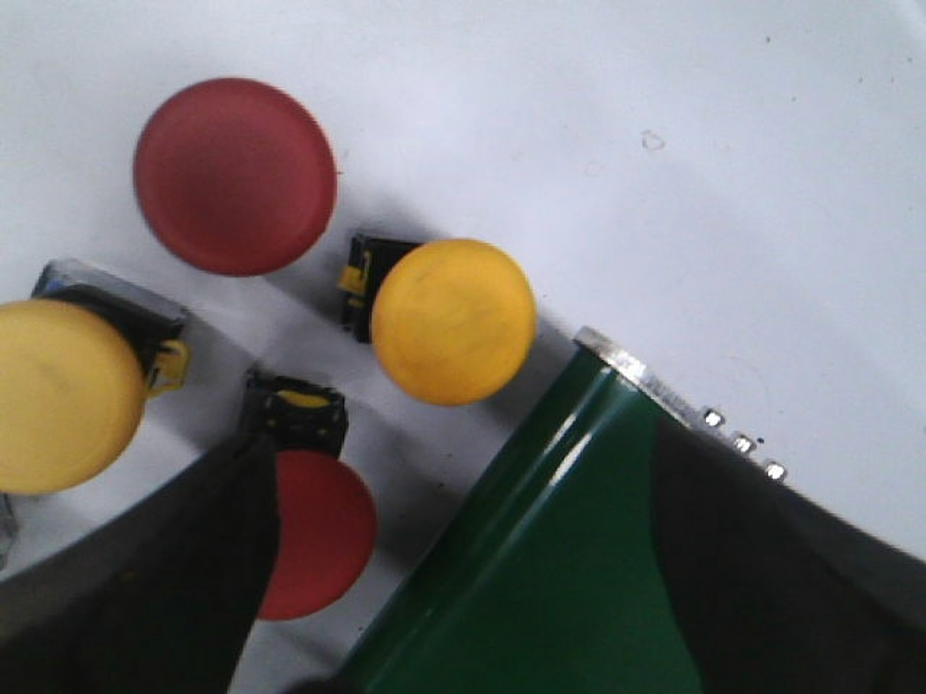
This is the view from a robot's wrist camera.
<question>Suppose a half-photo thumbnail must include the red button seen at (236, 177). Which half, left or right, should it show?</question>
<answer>left</answer>
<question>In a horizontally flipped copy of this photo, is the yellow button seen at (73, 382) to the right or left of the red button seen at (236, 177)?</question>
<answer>right</answer>
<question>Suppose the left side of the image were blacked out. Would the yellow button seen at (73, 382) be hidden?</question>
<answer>yes</answer>
